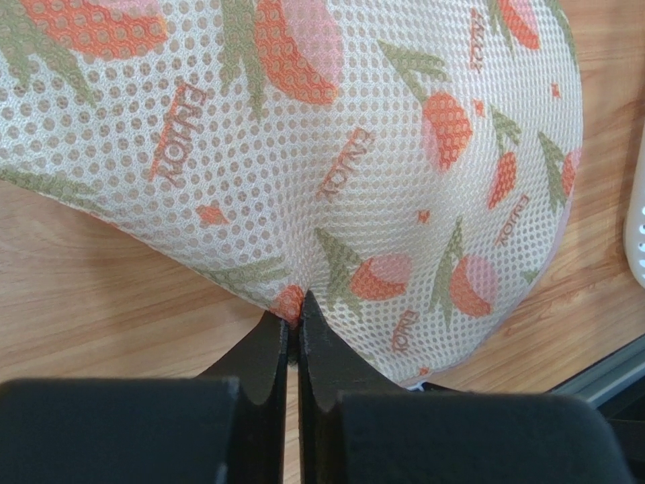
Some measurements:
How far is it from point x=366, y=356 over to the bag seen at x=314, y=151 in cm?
7.5 centimetres
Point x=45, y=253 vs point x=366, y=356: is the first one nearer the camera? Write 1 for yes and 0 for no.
1
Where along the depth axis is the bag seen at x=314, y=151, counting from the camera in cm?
12.8 centimetres
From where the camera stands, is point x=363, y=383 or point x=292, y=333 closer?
Point x=363, y=383
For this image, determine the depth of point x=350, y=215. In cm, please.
13.8 centimetres
